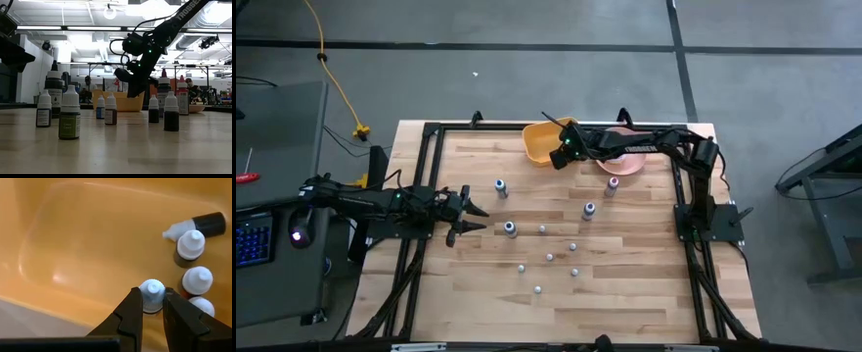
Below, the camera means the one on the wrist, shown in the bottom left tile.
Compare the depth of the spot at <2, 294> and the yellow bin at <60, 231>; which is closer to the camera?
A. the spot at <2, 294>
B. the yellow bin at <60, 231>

A.

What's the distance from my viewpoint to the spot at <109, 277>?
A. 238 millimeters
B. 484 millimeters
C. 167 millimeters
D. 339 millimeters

C.

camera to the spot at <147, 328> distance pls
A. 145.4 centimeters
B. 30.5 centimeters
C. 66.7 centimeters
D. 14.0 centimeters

D.

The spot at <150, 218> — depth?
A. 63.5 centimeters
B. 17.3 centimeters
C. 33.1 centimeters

B.

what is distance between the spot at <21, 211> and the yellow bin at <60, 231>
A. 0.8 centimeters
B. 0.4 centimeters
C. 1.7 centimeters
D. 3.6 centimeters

D.

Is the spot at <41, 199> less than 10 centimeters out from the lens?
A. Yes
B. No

B.

